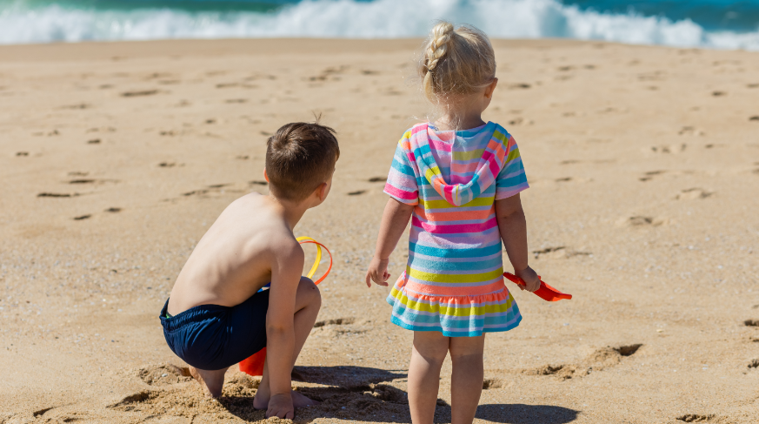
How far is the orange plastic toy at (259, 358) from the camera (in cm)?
502.5
